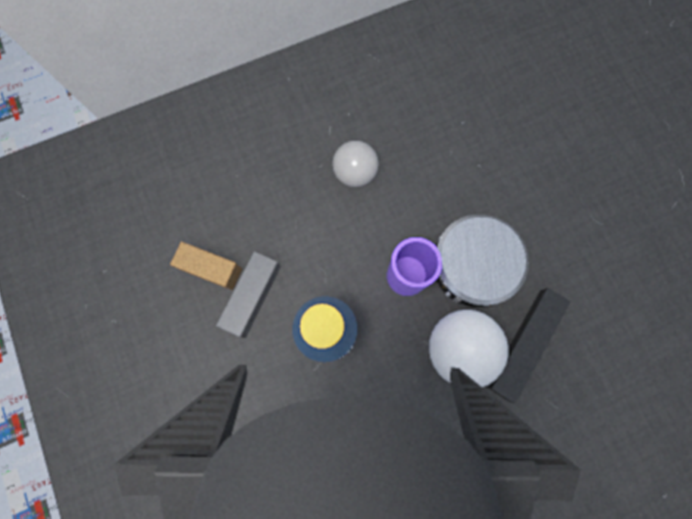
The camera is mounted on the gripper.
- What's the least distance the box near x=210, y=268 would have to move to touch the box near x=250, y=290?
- 0.3 in
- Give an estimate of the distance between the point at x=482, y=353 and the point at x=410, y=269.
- 4.3 in
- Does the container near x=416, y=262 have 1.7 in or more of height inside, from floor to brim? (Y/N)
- Y
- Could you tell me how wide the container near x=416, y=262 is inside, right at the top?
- 1.4 in
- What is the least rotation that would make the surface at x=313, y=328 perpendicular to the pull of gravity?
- 0 deg
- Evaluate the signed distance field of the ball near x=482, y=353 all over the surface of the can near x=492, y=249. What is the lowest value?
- 0.3 in
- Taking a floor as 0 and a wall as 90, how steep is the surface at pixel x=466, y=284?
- 1 deg
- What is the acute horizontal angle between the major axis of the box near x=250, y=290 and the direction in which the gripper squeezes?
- 66 deg
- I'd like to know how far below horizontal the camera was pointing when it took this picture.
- 79 deg
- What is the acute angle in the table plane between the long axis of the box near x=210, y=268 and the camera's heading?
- 66 deg
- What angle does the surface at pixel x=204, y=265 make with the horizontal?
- 0 deg
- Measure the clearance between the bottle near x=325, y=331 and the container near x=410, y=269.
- 1.9 in
